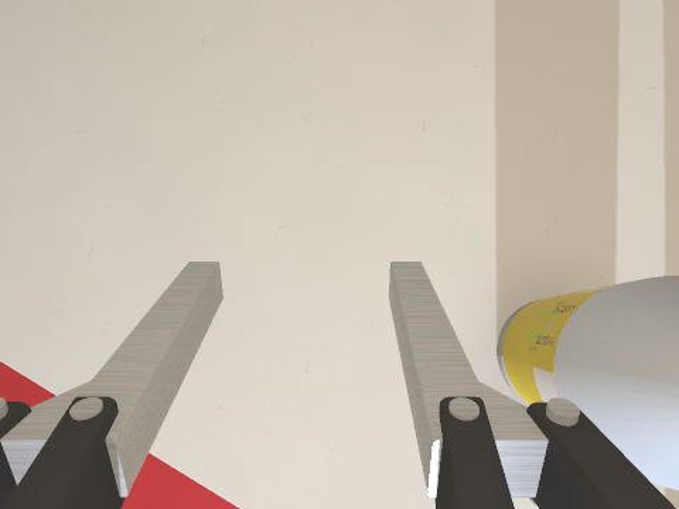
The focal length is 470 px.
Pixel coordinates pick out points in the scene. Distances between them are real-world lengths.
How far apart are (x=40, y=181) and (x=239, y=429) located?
23.5 cm

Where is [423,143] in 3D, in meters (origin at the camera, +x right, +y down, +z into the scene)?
(0.056, -0.073, 0.310)

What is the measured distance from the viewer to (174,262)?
0.323 metres

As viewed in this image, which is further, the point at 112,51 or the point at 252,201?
the point at 112,51

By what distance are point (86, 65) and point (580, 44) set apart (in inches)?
13.93

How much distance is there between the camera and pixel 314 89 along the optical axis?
32.7cm

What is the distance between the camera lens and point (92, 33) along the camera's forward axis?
361mm

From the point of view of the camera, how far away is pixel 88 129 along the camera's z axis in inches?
13.75

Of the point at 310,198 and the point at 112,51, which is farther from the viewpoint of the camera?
the point at 112,51

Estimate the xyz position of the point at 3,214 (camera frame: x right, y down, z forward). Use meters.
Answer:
(-0.250, -0.030, 0.349)

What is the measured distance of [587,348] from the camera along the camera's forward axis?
0.489 feet

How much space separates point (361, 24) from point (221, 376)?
26.0 cm

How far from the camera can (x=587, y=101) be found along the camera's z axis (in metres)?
0.298

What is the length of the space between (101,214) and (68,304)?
0.222 ft

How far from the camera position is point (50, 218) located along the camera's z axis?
34.3 cm

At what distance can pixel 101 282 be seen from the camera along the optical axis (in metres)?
0.329
